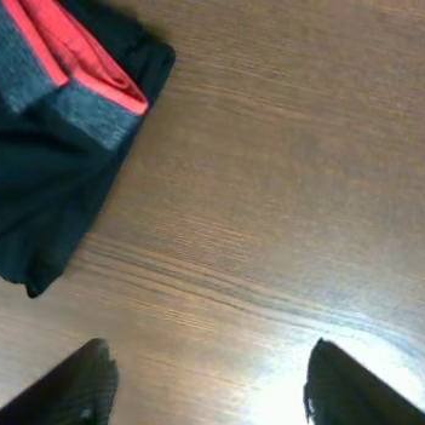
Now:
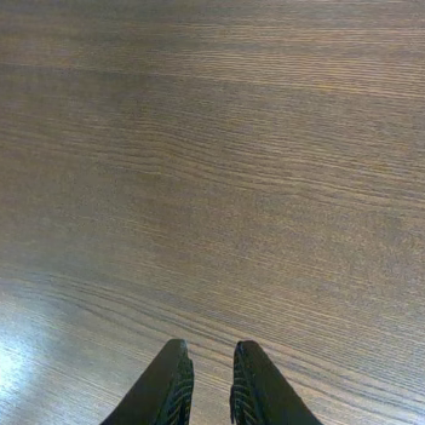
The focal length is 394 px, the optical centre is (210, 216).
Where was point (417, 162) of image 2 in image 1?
[338, 76]
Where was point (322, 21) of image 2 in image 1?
out of view
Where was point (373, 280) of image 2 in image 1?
[286, 199]
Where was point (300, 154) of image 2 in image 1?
[218, 59]
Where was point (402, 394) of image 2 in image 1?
[304, 303]
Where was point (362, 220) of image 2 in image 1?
[280, 137]
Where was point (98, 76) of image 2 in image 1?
out of view
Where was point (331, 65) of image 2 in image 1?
out of view
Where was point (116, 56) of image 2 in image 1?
out of view
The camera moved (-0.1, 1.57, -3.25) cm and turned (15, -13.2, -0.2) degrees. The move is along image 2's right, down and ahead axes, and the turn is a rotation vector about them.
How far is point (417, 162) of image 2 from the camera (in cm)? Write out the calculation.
In image 1: (338, 76)
Lens distortion: small
With the camera's turn undone = (338, 76) rotated by (-15, 13.2, 0.2) degrees = (438, 177)
Disparity in x = 438 - 417 = 21 px
Pixels from centre = 438 - 210 = 228 px
Depth = (focal length * move right - pixels from centre * move ahead) / disparity = (394 * (-0.1) - 228 * (-3.25)) / 21 = (-39.4 - (-741)) / 21 = 701.6 / 21 = 33.4 cm
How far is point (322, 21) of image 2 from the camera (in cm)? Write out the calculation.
In image 1: out of view, so can't triangulate
Depth: about 37.9 cm
